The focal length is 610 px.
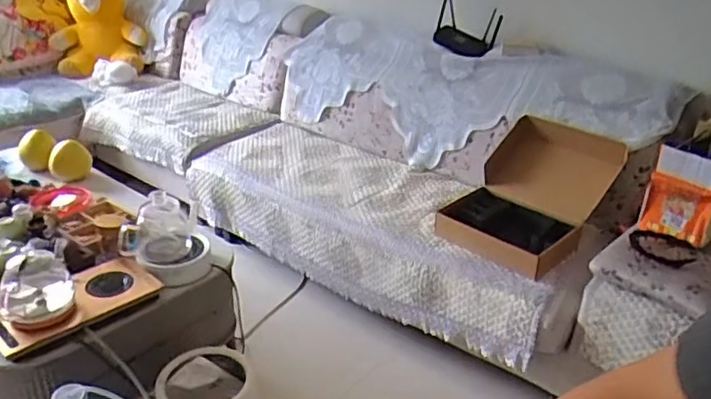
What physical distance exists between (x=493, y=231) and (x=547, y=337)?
14.44 inches

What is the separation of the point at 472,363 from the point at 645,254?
23.64 inches

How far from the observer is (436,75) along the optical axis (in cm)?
238.9

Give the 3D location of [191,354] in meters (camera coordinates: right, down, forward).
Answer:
(-0.406, 0.382, 1.501)

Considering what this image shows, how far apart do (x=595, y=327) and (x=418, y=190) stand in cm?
82.4

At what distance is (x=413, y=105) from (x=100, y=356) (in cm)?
150.8

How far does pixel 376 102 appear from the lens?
8.357ft

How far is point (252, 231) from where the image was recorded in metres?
2.287

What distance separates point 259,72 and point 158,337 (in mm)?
1520

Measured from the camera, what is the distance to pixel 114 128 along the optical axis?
254.0 centimetres

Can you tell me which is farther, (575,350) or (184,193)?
(184,193)

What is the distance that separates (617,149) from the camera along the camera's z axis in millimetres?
1926

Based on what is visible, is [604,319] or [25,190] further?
[25,190]

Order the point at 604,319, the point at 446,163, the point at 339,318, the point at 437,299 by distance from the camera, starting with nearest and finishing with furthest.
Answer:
the point at 604,319 → the point at 437,299 → the point at 339,318 → the point at 446,163

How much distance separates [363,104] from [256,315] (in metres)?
1.026

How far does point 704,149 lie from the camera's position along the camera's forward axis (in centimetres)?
173.9

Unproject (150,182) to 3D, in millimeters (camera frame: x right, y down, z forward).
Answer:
(-924, -78, 2734)

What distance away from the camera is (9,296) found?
123.6cm

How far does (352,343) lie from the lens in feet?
6.419

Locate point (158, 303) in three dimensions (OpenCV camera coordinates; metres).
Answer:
(-0.481, 0.253, 1.479)

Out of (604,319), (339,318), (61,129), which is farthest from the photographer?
(61,129)

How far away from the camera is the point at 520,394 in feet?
5.872
